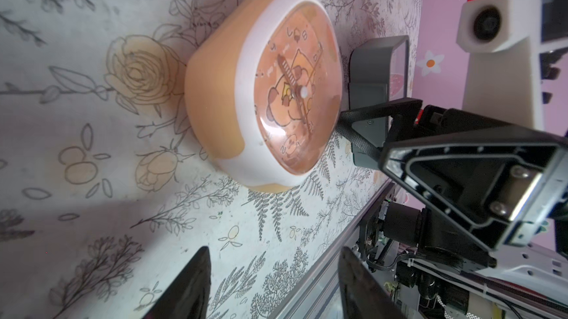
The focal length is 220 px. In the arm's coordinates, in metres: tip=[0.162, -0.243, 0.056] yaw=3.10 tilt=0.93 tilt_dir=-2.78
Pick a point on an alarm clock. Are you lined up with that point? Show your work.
Alarm clock: at (264, 72)
Spot straight below the gripper: (213, 218)
Offset right in the picture ≈ -0.001 m
Offset up in the picture ≈ 0.072 m
Picture right, in the arm's axes = (cos(yaw), sin(yaw)) = (cos(3.10), sin(3.10)) = (-0.999, 0.042)
Picture up, in the arm's axes = (-sin(yaw), cos(yaw)) = (-0.042, -0.999)
Move = offset right * picture right + offset up * picture up = -0.001 * (-0.999, 0.042) + 0.072 * (-0.042, -0.999) = (-0.002, -0.072) m
New position = tip + move = (0.162, -0.243) + (-0.002, -0.072) = (0.160, -0.315) m
Length of the move = sqrt((-0.002)^2 + (-0.072)^2) = 0.072 m
Lined up (within 0.02 m)? 0.072 >= 0.02, so no
